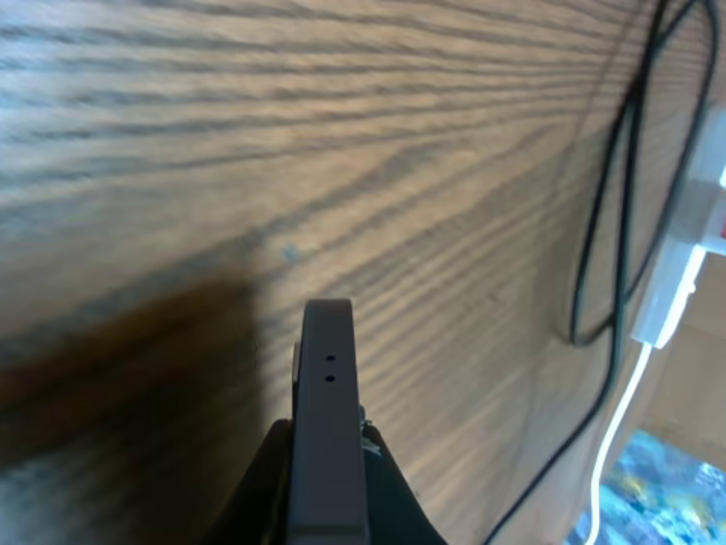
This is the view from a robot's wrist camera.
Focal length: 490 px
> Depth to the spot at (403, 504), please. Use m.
~0.063 m.
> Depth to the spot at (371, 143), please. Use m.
~0.111 m.
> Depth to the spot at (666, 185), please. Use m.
~0.359 m.
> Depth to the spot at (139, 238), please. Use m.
~0.077 m.
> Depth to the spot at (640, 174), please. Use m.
~0.296 m.
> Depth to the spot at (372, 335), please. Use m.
~0.138 m.
